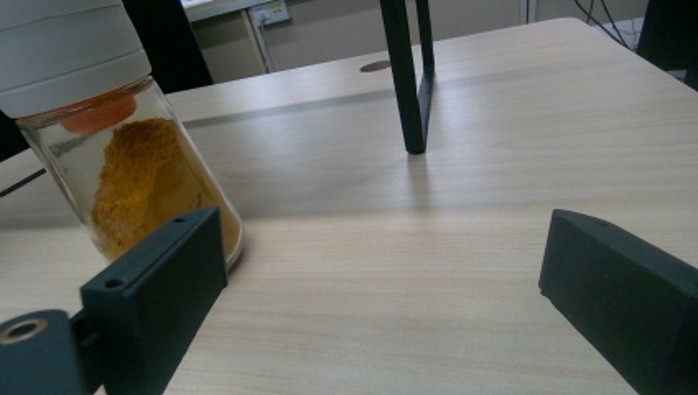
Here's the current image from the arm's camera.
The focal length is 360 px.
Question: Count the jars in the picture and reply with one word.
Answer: One

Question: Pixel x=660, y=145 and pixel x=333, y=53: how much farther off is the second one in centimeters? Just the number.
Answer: 148.4

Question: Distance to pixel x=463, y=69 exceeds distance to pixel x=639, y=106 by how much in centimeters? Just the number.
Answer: 13.0

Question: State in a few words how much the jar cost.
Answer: Can't tell from the photo

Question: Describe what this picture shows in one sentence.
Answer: A clear container of orange-yellow powder with a whitish lid stands on a pale wood-grain table, with dark gripper jaws in the foreground and a black frame-like support behind.

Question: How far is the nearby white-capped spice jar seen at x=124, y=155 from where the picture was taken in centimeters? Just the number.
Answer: 11.4

